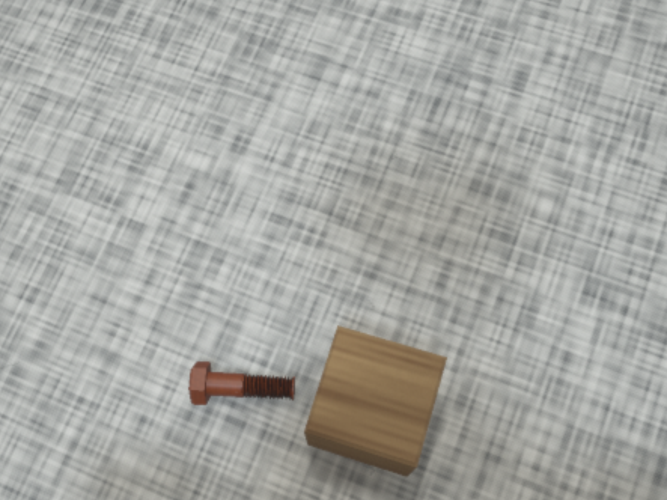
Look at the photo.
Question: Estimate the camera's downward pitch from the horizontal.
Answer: 68 degrees

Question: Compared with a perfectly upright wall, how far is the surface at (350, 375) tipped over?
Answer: 90 degrees

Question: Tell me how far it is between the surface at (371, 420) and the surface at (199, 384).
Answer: 5.8 centimeters

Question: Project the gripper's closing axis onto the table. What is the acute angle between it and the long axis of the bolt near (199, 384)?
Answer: 4 degrees

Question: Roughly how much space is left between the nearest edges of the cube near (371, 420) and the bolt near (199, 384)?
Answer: 0.8 centimeters

